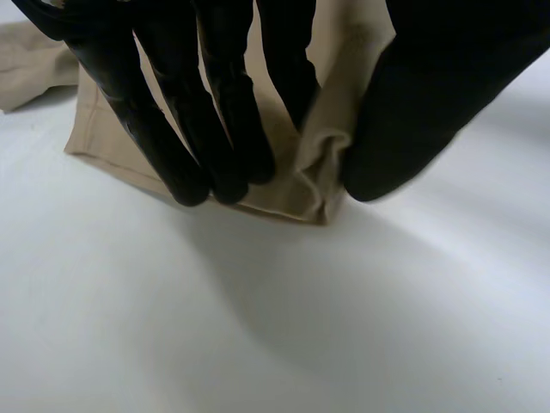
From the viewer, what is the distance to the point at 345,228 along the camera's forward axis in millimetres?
177

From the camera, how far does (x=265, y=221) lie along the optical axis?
186 millimetres

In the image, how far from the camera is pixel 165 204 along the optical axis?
0.203 meters

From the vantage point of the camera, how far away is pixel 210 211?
19.7 cm

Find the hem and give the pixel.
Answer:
[296,185]
